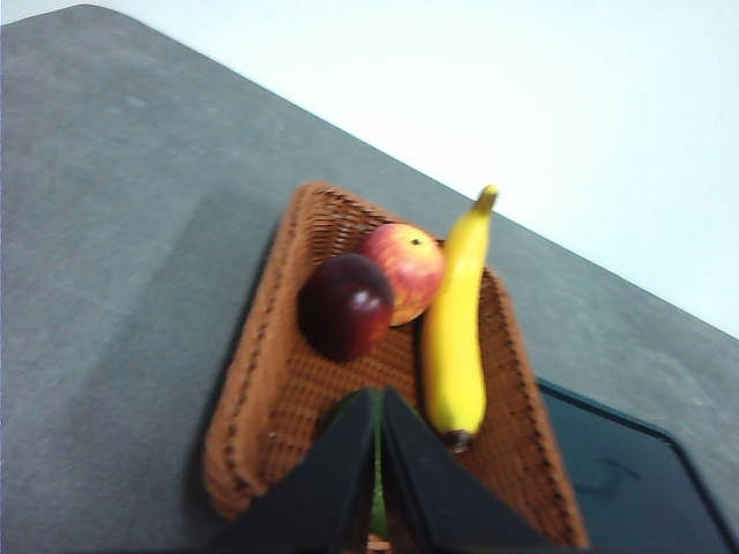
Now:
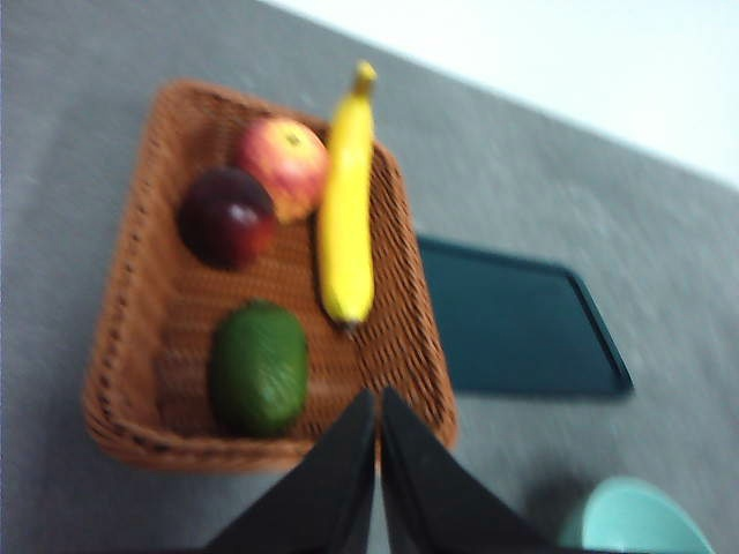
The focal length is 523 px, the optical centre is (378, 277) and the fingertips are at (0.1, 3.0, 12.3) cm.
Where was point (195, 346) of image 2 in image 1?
[297, 430]
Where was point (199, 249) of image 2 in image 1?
[311, 333]
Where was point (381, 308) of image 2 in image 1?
[492, 429]
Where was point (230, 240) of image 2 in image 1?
[348, 323]
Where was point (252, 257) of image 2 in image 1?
[366, 347]
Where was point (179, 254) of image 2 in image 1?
[293, 336]
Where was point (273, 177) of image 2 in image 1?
[393, 273]
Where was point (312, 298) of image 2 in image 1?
[414, 405]
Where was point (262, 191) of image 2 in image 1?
[384, 281]
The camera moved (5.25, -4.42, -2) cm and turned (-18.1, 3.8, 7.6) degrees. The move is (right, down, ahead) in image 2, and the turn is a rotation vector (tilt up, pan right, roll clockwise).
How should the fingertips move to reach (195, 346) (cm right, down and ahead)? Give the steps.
In image 1: (297, 430)
Lens distortion: small
Corrected for the turn = (297, 430) rotated by (18.1, -3.8, -7.6) degrees = (275, 273)
Shift in x = 275 − 195 = 80 px
Pixels from centre = 275 − 378 = -103 px
Depth = (focal length × move right − pixels from centre × move ahead) / shift = (523 × 5.25 − (-103) × (-2)) / 80 = (2745.75 − 206) / 80 = 2539.75 / 80 = 31.7 cm
Right of the camera = (x − centre x) × depth / focal length = (195 − 378) × 31.7 / 523 = -11.1 cm
Down from the camera = (y − centre y) × depth / focal length = (346 − 277) × 31.7 / 523 = 4.2 cm
Offset = (right, down, depth) − fingertips = (-11.1, 4.2, 31.7) − (0.1, 3.0, 12.3) = (-11.2, 1.2, 19.4) cm
Would closing now pinch that exact spot? no
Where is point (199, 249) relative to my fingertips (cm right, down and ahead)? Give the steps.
In image 1: (311, 333)
Lens distortion: small
Corrected for the turn = (311, 333) rotated by (18.1, -3.8, -7.6) degrees = (271, 177)
Shift in x = 271 − 199 = 72 px
Pixels from centre = 271 − 378 = -107 px
Depth = (focal length × move right − pixels from centre × move ahead) / shift = (523 × 5.25 − (-107) × (-2)) / 72 = (2745.75 − 214) / 72 = 2531.75 / 72 = 35.2 cm
Right of the camera = (x − centre x) × depth / focal length = (199 − 378) × 35.2 / 523 = -12.0 cm
Down from the camera = (y − centre y) × depth / focal length = (249 − 277) × 35.2 / 523 = -1.9 cm
Offset = (right, down, depth) − fingertips = (-12.0, -1.9, 35.2) − (0.1, 3.0, 12.3) = (-12.1, -4.9, 22.9) cm
Would closing now pinch that exact spot? no
